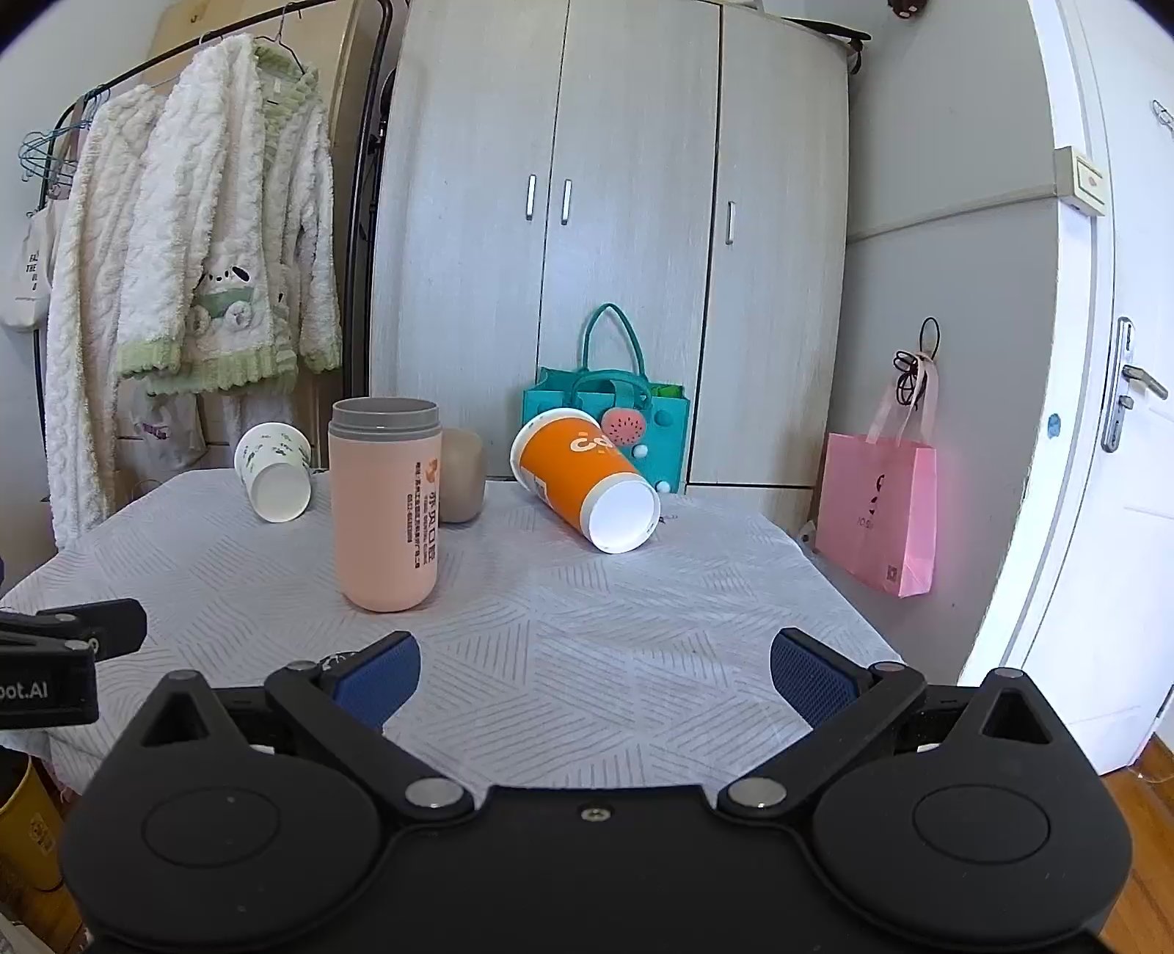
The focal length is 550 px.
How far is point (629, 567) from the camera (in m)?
0.386
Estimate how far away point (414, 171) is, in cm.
91.4
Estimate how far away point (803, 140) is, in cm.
98.8
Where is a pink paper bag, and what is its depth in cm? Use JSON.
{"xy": [877, 506], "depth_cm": 91.9}
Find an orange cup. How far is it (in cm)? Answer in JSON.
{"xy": [587, 477], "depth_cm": 40.1}
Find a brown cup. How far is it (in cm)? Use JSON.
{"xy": [463, 473], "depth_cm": 40.3}
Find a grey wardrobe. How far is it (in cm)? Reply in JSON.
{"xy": [587, 220], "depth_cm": 100.7}
